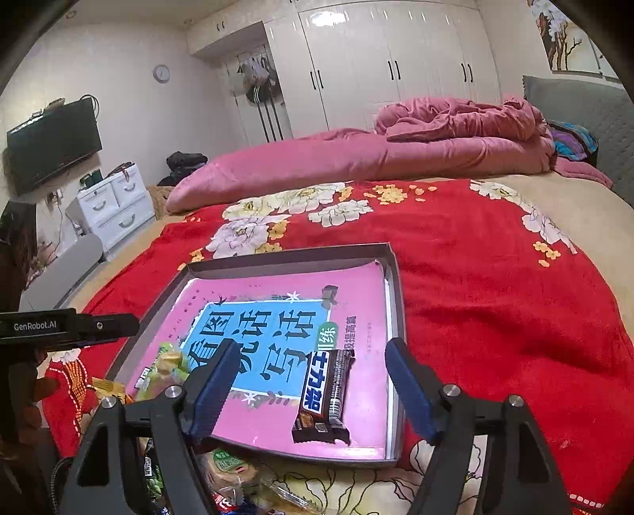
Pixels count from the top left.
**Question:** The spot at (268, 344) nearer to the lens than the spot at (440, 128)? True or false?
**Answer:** true

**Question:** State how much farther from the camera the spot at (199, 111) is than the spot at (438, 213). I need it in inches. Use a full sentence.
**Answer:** Taking the spot at (438, 213) as the reference, the spot at (199, 111) is farther away by 71.4in.

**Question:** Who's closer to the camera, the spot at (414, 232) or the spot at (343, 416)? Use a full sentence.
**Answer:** Between the spot at (414, 232) and the spot at (343, 416), the one closer to the camera is the spot at (343, 416).

